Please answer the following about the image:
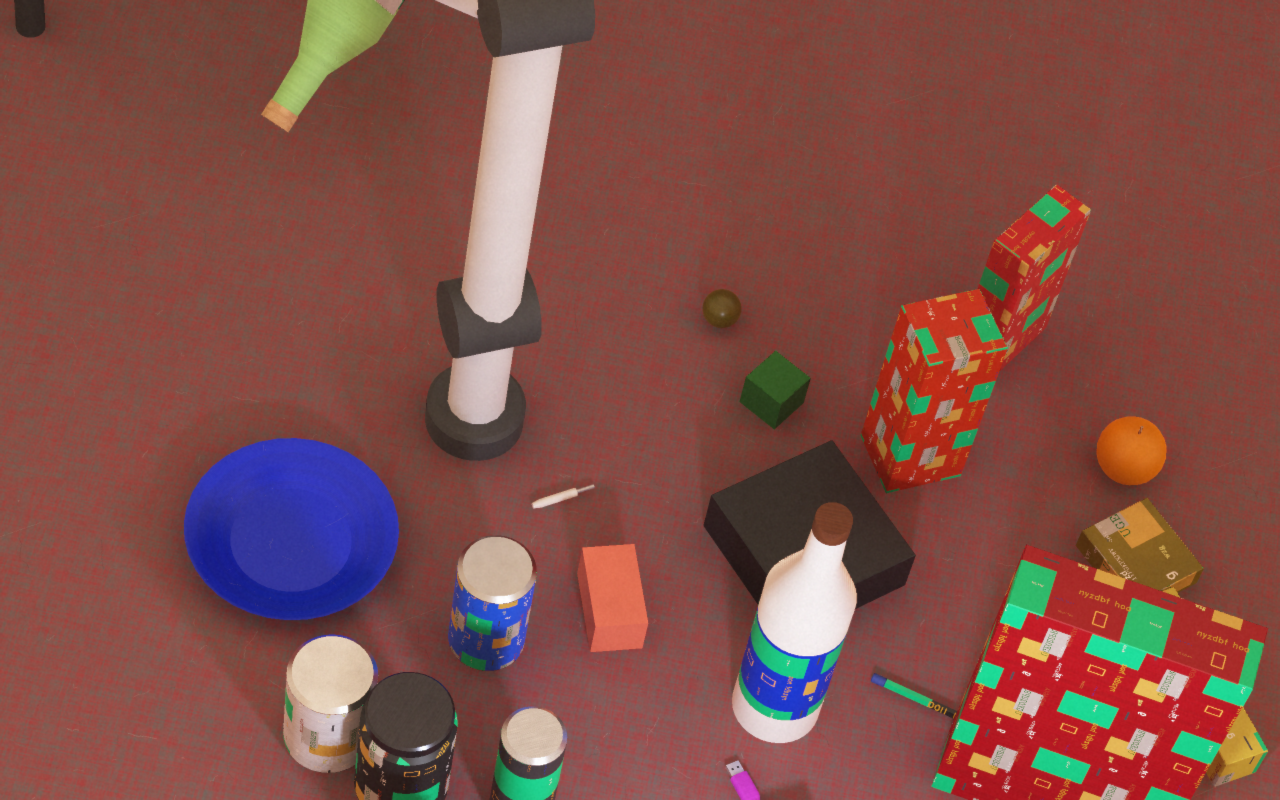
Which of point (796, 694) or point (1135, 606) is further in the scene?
point (796, 694)

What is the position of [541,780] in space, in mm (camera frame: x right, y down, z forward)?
(-79, 305, 2586)

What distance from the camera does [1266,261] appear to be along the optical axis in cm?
310.7

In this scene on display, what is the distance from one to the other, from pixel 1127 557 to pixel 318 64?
2.829 feet

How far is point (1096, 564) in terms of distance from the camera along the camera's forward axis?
9.436ft

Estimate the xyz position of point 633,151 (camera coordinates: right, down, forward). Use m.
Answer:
(-0.006, -0.238, 3.091)

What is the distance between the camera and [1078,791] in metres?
2.669

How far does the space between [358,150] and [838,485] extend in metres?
0.581

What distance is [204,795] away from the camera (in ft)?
8.713

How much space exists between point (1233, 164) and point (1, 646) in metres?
1.290

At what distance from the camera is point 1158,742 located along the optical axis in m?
2.572

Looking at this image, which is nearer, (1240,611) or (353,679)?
(353,679)

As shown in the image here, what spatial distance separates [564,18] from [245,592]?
25.19 inches

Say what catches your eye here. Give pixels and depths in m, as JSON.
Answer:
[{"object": "box", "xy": [1097, 690], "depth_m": 2.542}, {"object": "block", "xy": [774, 389], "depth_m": 2.902}]

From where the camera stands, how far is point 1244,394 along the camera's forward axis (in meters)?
3.014

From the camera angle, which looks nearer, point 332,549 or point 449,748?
point 449,748

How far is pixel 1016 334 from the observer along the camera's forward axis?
2.956m

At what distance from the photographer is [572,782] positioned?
2.703 m
